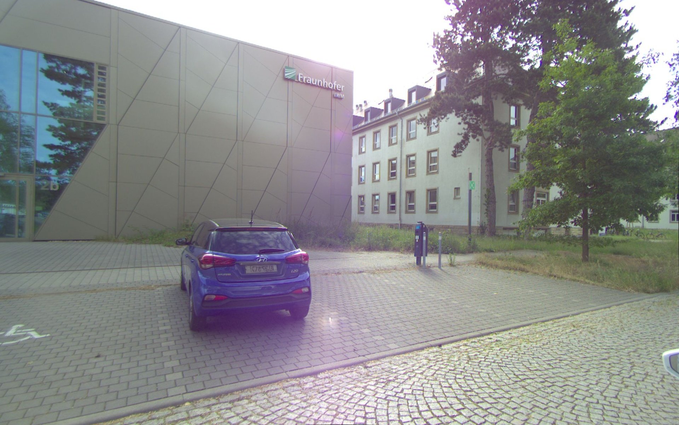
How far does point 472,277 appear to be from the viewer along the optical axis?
368 inches

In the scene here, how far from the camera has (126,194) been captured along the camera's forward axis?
15.6 meters

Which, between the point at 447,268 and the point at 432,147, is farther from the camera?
the point at 432,147

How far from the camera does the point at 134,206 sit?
1571cm

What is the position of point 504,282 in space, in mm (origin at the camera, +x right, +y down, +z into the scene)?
(4045, 1617, 8648)

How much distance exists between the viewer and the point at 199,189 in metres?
17.1

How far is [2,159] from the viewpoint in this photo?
32.0m

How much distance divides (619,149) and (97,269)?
16264 mm

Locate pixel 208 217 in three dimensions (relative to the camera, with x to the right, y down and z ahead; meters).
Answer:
(-6.61, 0.12, 17.30)

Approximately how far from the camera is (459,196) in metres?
28.9

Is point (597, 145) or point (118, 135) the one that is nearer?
point (597, 145)

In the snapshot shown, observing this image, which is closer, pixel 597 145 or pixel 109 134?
pixel 597 145

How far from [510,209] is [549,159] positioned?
59.0 ft

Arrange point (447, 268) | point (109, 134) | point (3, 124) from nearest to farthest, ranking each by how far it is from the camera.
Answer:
1. point (447, 268)
2. point (109, 134)
3. point (3, 124)

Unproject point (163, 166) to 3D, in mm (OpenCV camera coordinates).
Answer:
(-8329, -2194, 16278)

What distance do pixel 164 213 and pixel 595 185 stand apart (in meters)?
17.2

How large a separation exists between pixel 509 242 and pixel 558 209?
6633 millimetres

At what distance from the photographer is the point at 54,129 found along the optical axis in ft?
105

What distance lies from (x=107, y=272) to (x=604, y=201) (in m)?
13.8

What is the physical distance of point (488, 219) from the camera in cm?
2362

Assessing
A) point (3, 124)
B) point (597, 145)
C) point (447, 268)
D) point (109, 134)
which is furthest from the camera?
point (3, 124)

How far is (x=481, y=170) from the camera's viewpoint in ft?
90.5

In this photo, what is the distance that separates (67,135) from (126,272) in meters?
34.7
